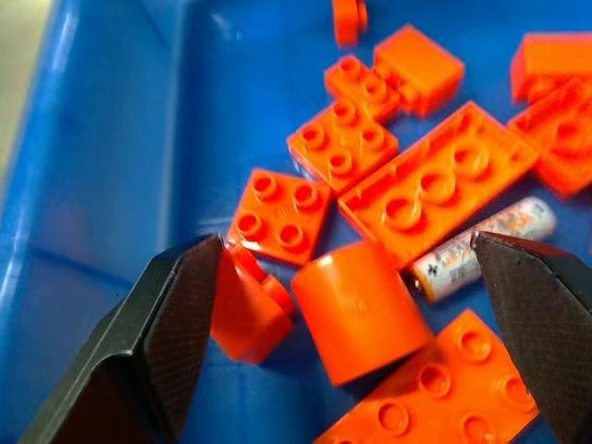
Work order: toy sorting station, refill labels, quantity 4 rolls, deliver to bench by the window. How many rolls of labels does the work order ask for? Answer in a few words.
4 rolls
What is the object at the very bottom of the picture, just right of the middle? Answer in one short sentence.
It is an orange toy building brick with round studs on top.
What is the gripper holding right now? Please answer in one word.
Nothing
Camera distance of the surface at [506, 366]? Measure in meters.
It's about 0.099m away.
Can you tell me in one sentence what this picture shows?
Two dark gripper fingers reach into a blue bin holding orange toy bricks, a rounded orange block and a pale cylinder with an orange end.
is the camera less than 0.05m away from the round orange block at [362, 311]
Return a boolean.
false
